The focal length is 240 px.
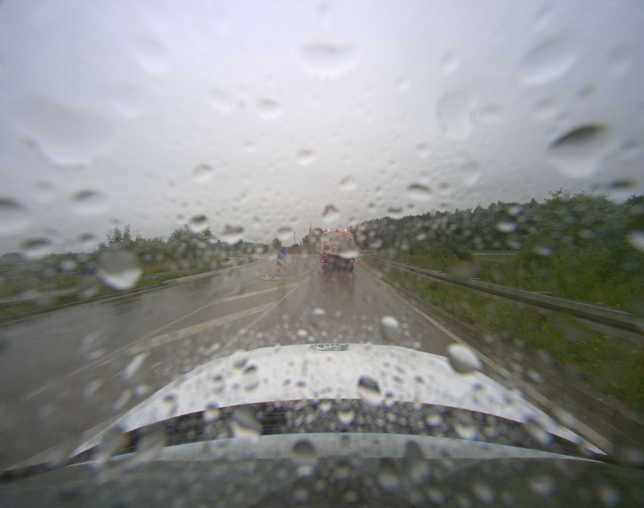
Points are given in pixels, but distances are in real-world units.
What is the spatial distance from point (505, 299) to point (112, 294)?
12860mm

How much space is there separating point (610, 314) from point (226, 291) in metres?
10.9

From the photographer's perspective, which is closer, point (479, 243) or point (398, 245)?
point (398, 245)

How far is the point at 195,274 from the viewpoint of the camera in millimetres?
16406

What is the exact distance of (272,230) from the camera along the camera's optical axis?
542 inches

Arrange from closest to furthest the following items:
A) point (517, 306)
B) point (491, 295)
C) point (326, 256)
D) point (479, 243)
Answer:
point (517, 306), point (491, 295), point (326, 256), point (479, 243)

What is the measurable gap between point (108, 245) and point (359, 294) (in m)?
19.3

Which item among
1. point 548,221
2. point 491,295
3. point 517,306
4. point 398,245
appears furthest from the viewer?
point 398,245

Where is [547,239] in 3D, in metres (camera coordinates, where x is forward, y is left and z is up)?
(8.29, -7.61, 0.44)

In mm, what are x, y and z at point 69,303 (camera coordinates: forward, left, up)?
(7825, 8355, -1628)

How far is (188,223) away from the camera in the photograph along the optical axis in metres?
33.5

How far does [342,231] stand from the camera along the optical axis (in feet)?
55.6

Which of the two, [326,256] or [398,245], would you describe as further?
[398,245]

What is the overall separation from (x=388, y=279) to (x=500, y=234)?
6847cm

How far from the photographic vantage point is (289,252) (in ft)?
45.9

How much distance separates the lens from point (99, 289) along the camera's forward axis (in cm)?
962

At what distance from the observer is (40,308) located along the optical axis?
706cm

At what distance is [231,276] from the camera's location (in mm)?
13314

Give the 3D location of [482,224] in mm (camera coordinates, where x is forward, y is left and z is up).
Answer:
(65887, -42695, 7640)

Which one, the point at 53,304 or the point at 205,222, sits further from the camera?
the point at 205,222

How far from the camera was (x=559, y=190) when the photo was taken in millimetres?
8947

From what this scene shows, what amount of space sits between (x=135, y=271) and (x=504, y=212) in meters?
79.3

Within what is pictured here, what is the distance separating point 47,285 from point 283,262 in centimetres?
1078
